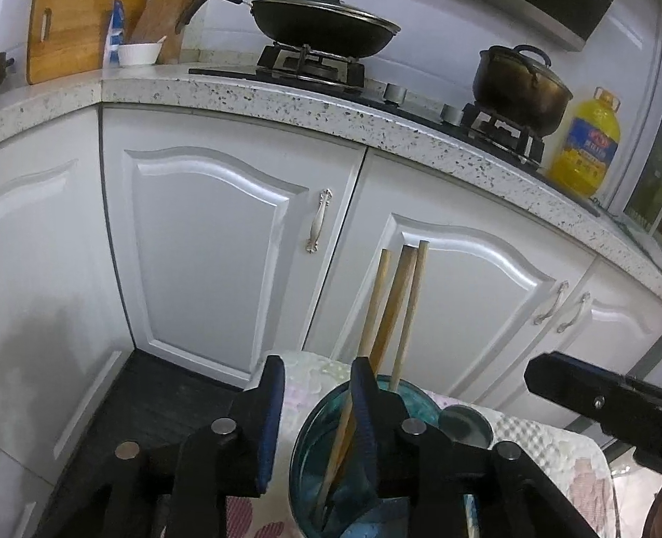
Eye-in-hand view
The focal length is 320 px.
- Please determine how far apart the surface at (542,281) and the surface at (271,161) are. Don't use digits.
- Forty-nine centimetres
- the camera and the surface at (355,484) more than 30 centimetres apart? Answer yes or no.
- No
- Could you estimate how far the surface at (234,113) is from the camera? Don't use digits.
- Thirty-nine centimetres
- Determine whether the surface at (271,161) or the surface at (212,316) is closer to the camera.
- The surface at (271,161)
